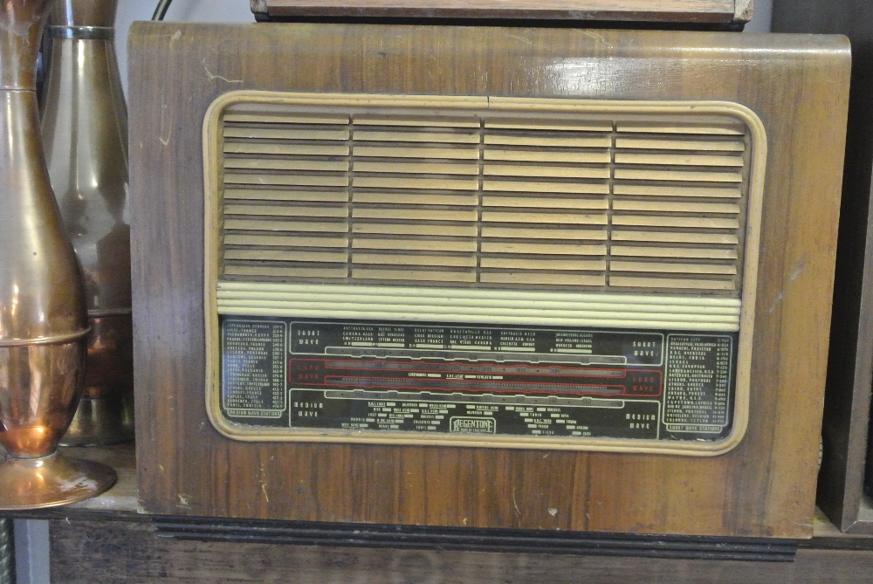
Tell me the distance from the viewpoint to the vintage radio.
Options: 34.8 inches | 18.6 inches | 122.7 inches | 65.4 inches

34.8 inches

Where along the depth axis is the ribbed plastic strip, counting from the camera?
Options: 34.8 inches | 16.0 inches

34.8 inches

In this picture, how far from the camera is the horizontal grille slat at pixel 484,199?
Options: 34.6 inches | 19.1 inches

34.6 inches

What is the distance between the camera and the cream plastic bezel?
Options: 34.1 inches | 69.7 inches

34.1 inches

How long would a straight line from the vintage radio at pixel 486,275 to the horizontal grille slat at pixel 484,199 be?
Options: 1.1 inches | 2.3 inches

2.3 inches

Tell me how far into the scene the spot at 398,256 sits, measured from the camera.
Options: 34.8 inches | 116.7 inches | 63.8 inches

34.8 inches

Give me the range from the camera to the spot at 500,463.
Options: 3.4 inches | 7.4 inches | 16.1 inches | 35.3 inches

35.3 inches

